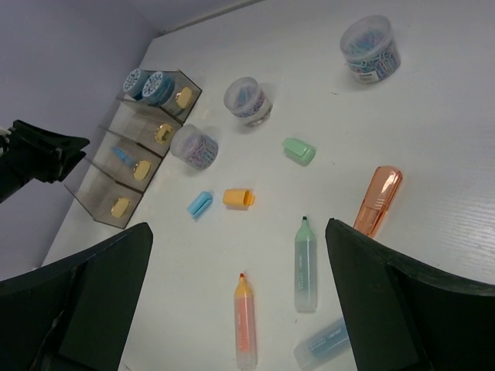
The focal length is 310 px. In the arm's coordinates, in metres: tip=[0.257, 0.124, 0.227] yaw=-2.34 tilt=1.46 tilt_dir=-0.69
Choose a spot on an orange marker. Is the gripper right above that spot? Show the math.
Orange marker: at (243, 297)
Spot straight below the gripper: (366, 299)
Error right in the image ≈ -0.138 m
Error up in the image ≈ 0.019 m
Image right, in the arm's axes = (cos(yaw), sin(yaw)) = (cos(-2.34), sin(-2.34)) = (-0.696, -0.718)
Image up, in the arm's axes = (-sin(yaw), cos(yaw)) = (0.718, -0.696)
Move = error right · image right + error up · image up = -0.138 · (-0.696, -0.718) + 0.019 · (0.718, -0.696) = (0.110, 0.086) m
New position = tip + move = (0.257, 0.124) + (0.110, 0.086) = (0.367, 0.210) m
Distance to move = √(0.110² + 0.086²) = 0.140 m
Lined up (within 0.02 m)? 0.140 ≥ 0.02, so no
